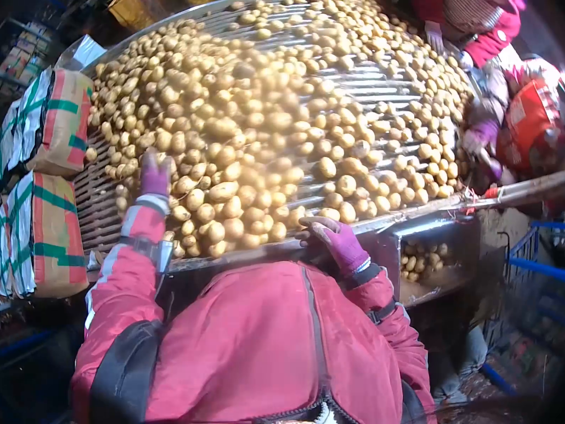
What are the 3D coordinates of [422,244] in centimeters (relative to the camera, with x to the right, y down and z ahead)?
(54.1, 12.0, 70.7)

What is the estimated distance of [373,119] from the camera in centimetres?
55.9

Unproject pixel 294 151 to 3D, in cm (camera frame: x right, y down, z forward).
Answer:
(3.4, -16.1, 56.2)

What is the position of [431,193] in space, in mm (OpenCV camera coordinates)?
(457, -57, 551)

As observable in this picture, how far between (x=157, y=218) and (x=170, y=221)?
224mm

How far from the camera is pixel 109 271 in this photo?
27.3 centimetres

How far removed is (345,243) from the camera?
0.377 metres

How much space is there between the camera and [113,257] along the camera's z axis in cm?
29.4

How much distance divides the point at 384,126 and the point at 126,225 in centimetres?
70.5

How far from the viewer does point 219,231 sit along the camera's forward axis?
0.499 metres

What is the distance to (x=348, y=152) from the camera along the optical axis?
55.4cm

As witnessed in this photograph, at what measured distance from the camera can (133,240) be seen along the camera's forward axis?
1.116 ft

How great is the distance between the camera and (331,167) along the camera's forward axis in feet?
1.830

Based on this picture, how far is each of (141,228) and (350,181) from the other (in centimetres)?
50.1

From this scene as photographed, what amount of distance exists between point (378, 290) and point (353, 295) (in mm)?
48

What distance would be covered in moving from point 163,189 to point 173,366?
39.8 cm

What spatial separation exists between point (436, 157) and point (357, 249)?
18.96 inches

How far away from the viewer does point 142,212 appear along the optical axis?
363 mm
